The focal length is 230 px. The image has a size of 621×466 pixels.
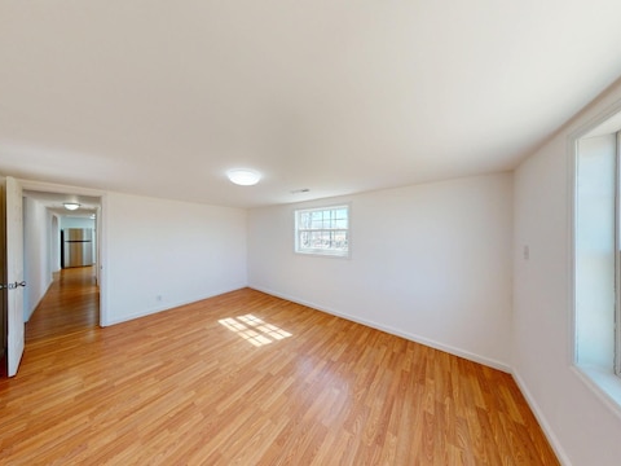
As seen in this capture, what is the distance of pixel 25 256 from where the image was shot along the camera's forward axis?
3.30 m

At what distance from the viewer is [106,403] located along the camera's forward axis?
5.65ft

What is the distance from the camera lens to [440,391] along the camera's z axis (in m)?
2.12

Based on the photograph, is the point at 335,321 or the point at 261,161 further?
the point at 335,321

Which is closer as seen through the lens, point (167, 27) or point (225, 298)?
point (167, 27)

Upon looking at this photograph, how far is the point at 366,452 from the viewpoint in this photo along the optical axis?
4.96 feet

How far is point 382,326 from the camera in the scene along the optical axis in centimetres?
331

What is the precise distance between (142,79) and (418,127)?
4.95 feet

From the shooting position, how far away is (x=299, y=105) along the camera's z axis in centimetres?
119

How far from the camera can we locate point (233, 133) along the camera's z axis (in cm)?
148

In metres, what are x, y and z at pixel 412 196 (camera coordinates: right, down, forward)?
(1.27, -0.47, 3.08)

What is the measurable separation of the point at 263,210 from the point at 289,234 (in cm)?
92

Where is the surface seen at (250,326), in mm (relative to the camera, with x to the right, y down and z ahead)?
(-909, 1367, 3277)

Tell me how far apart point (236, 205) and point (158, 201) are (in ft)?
4.65

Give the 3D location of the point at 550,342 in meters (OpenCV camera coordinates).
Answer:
(1.65, 0.76, 1.76)

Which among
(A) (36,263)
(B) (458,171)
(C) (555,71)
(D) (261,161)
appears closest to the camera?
(C) (555,71)

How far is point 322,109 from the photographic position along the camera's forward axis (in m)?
1.24

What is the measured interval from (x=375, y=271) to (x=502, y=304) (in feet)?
4.46

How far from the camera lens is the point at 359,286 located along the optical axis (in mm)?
3559

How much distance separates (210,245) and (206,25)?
431 cm

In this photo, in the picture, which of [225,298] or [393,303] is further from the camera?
[225,298]

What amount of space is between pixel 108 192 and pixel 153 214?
0.68 metres

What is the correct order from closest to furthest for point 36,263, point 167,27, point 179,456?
1. point 167,27
2. point 179,456
3. point 36,263
